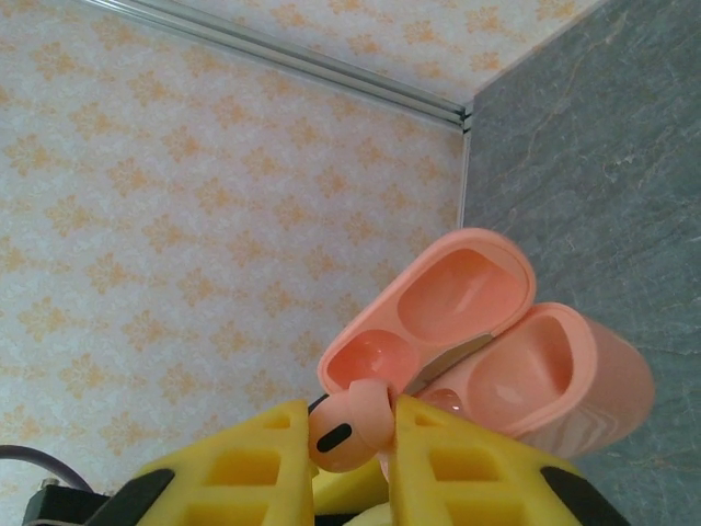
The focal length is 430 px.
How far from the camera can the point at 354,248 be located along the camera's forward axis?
0.749 m

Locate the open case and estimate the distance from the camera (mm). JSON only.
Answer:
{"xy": [471, 285], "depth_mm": 87}

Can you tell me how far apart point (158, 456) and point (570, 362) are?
26.25 inches

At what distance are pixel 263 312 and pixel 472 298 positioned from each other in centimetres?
62.1

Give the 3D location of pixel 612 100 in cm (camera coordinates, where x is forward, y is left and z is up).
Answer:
(49.1, -29.9, 18.4)

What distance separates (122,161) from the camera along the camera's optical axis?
62.4 centimetres

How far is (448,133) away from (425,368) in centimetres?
81.8

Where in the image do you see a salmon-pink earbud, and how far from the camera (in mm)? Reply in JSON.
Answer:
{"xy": [351, 427], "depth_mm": 86}

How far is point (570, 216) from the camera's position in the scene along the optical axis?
51.9cm

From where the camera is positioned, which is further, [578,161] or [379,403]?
[578,161]

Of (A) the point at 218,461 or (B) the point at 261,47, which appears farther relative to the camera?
(B) the point at 261,47

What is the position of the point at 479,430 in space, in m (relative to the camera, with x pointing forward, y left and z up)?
(0.075, -0.022, -0.030)

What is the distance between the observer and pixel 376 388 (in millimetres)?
89

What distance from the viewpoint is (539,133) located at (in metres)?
0.594

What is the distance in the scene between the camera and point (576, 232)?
19.93 inches

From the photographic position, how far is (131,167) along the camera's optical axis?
2.062ft

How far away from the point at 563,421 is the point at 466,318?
2.5 centimetres

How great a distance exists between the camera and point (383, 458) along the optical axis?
9.3 centimetres

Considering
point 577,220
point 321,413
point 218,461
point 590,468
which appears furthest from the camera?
point 577,220
